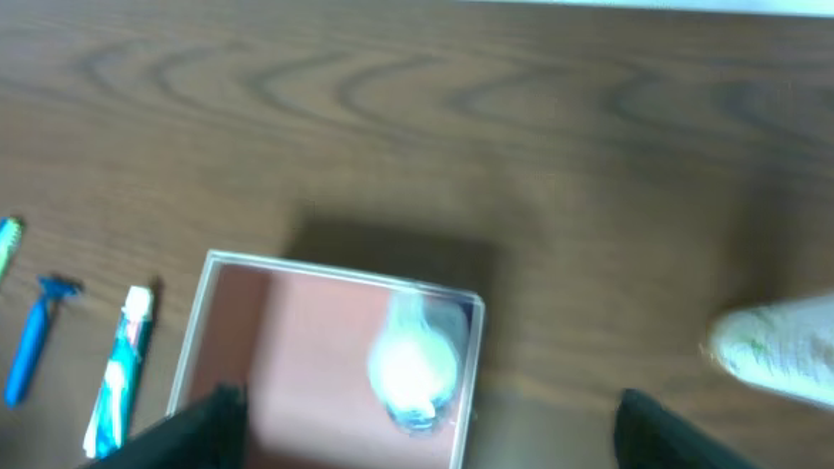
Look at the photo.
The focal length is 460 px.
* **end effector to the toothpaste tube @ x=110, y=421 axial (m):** 0.222
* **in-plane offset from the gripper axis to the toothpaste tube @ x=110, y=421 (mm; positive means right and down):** [-271, 220]
